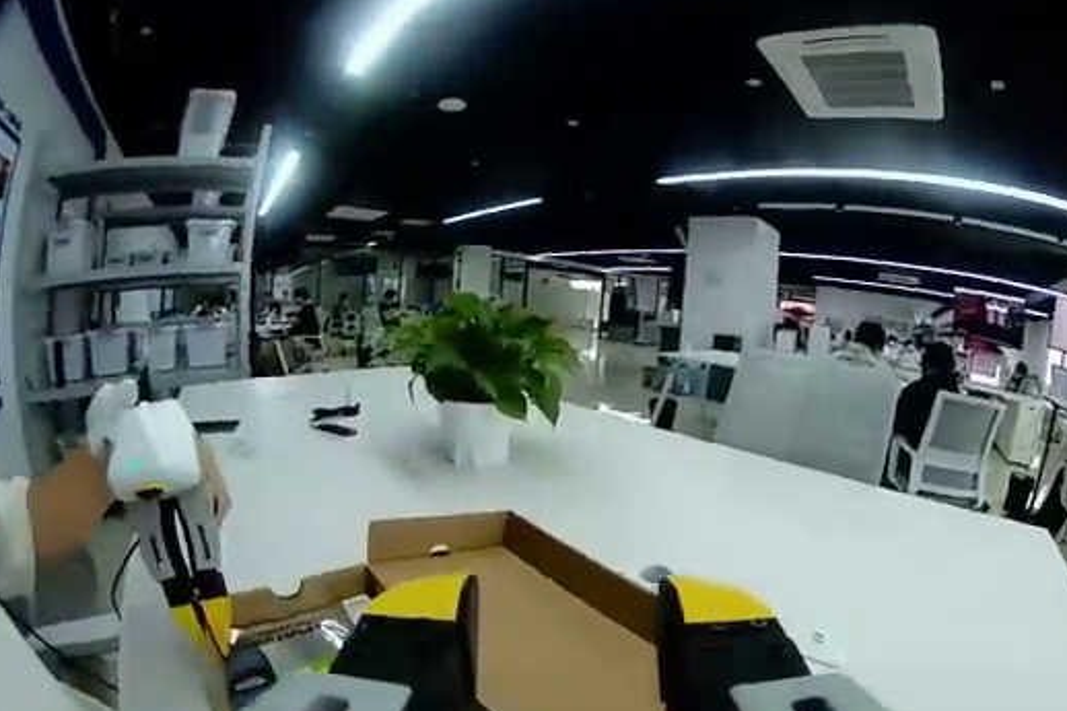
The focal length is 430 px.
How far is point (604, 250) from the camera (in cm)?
495.0
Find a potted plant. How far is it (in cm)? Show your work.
Location: (485, 357)
Opposite edges: (448, 299), (521, 418)
Size in pixels = √((521 - 448)² + (418 - 299)²) = 140 px
Actual size ≈ 24.4 cm
Distance from the camera = focal length · actual size / size in pixels = 430 · 24.4 / 140 = 74.9 cm
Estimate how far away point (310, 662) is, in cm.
22.2
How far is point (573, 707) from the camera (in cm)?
20.7
